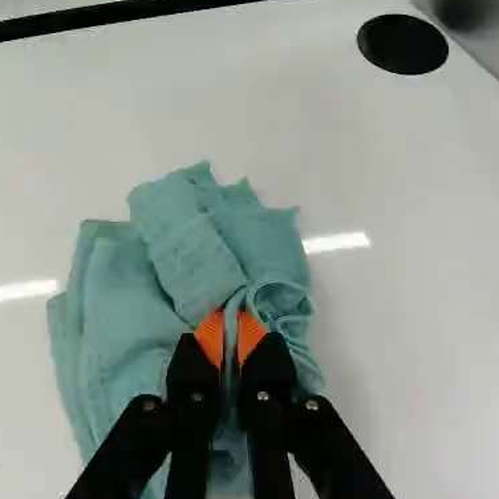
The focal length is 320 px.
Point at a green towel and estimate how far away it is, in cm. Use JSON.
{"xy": [198, 248], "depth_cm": 18.6}
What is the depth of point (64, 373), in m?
0.20
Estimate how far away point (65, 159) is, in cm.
27.4
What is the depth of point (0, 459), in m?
0.19
